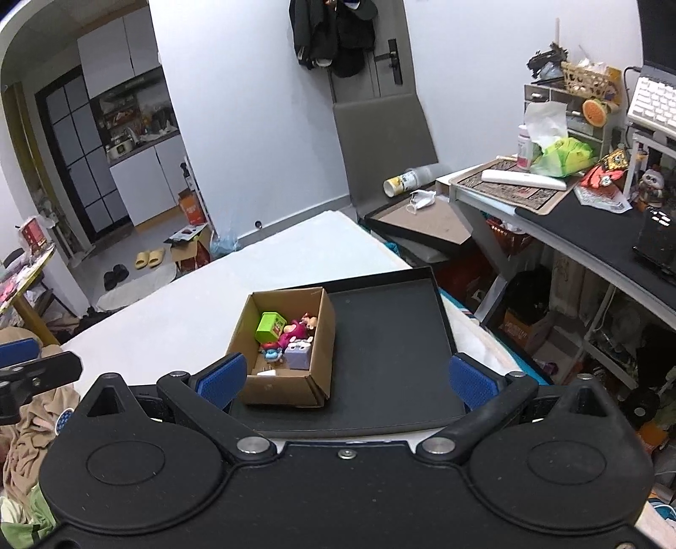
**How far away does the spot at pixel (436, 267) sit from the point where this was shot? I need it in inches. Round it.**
~32 in.

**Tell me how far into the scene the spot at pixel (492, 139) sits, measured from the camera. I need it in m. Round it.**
~0.89 m.

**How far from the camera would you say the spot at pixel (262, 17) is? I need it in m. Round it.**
~1.23 m.

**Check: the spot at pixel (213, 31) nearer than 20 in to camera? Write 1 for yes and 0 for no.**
0

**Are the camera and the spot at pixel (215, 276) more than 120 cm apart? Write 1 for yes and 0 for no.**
0

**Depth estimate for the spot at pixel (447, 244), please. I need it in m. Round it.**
~0.76 m.

